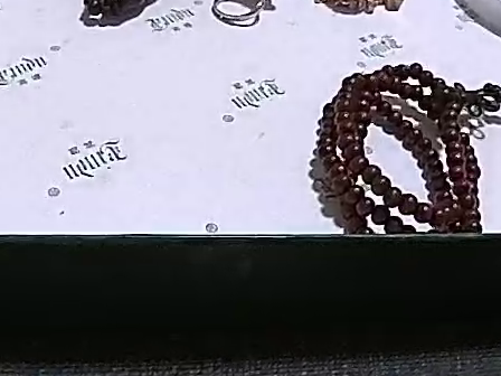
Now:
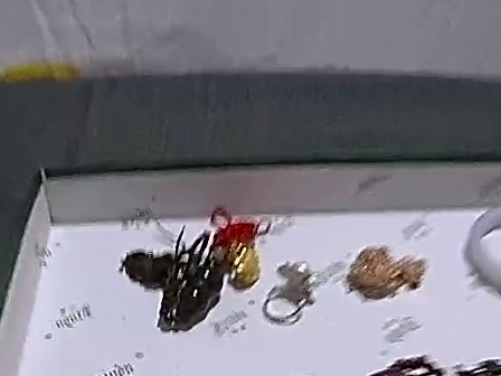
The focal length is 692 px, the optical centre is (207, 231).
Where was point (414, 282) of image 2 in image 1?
[393, 3]
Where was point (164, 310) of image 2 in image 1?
[90, 2]
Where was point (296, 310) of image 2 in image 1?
[254, 12]
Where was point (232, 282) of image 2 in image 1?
out of view
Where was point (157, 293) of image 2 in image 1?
out of view
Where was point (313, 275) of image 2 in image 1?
out of view
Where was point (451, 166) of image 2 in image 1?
out of view
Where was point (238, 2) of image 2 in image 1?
out of view
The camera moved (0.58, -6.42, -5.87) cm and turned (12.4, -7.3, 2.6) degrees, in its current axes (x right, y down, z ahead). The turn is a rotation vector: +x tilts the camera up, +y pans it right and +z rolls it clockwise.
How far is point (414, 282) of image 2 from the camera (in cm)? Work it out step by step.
Match in image 1: (393, 3)
Lens distortion: too large to triangulate
Estimated depth: about 32.3 cm
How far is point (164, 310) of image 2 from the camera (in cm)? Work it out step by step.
Match in image 1: (90, 2)
Lens distortion: too large to triangulate
Estimated depth: about 30.9 cm
